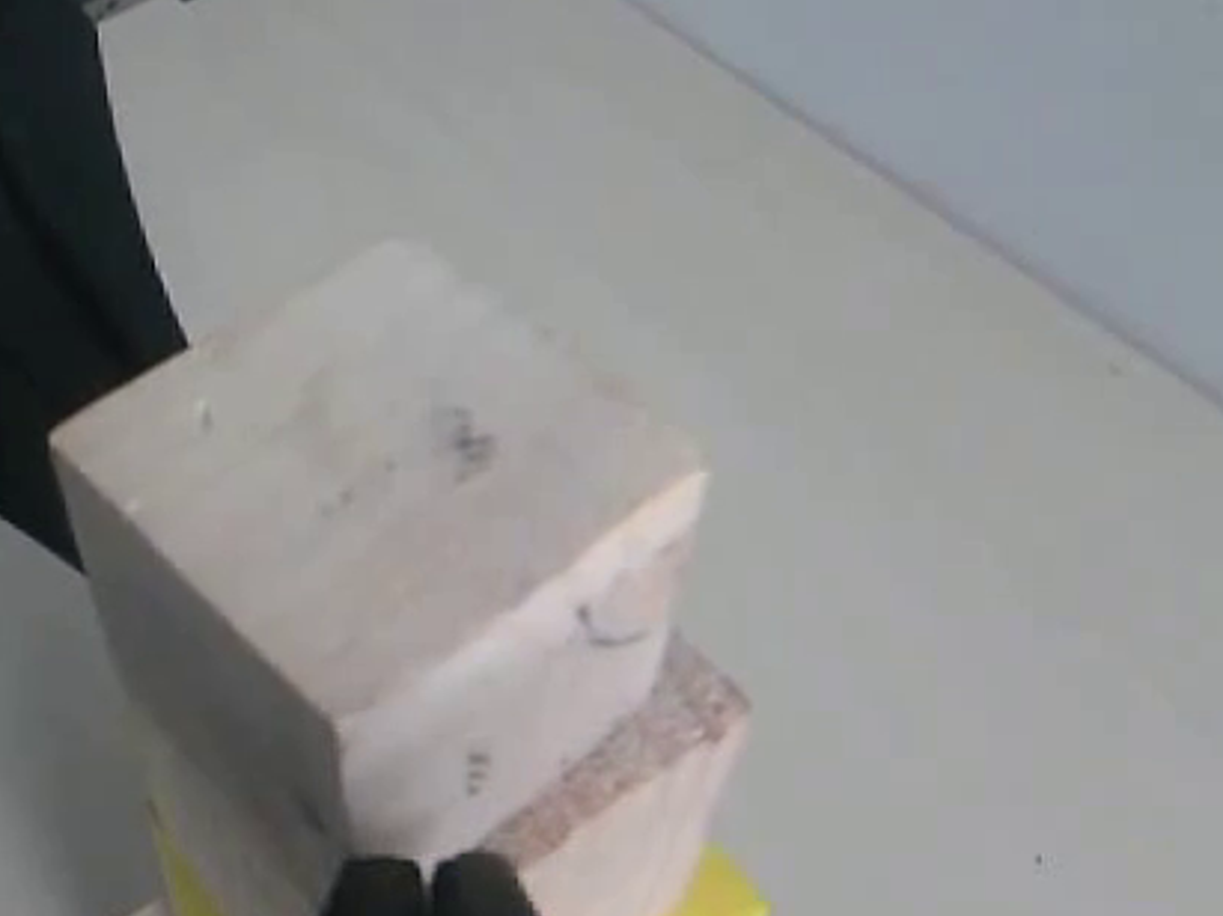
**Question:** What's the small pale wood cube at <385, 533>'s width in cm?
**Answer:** About 5.2 cm.

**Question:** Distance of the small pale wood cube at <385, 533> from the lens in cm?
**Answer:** About 11.5 cm.

